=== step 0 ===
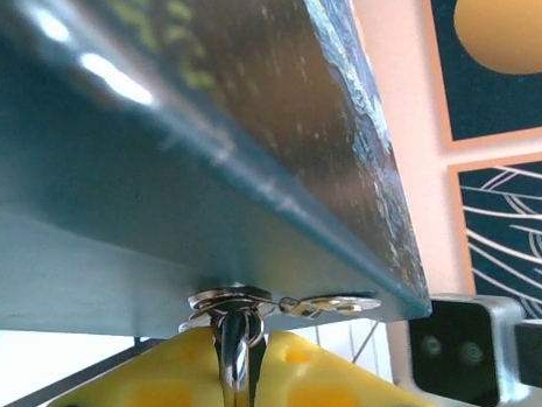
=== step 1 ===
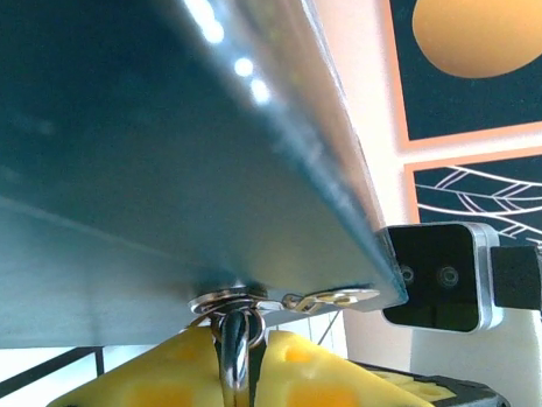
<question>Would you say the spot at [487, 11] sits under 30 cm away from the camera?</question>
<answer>Nope.</answer>
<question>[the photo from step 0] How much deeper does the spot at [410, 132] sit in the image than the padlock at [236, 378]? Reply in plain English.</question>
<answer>About 57.7 cm further away.</answer>
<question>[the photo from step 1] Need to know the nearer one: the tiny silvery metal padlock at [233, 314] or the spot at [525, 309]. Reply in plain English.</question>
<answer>That would be the tiny silvery metal padlock at [233, 314].</answer>
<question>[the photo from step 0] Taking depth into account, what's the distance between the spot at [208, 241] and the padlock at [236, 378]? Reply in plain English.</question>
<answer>approx 2.6 cm</answer>
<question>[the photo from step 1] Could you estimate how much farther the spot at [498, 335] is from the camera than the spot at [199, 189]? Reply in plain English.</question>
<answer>Looks like 13.6 cm.</answer>
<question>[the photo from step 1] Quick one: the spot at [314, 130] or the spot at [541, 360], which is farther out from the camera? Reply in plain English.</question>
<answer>The spot at [541, 360] is the more distant one.</answer>
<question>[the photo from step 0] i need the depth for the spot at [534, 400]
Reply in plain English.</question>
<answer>It's about 19.2 cm away.</answer>
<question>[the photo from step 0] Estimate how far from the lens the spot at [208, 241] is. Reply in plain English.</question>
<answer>Roughly 6.0 cm from the viewpoint.</answer>
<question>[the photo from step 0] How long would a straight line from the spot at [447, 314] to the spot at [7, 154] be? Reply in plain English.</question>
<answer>The distance is about 19.9 cm.</answer>
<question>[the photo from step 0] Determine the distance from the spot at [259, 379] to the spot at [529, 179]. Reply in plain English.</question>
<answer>My estimate is 62.5 cm.</answer>
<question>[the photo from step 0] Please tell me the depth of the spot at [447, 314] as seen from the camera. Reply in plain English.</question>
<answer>20.3 cm, roughly.</answer>
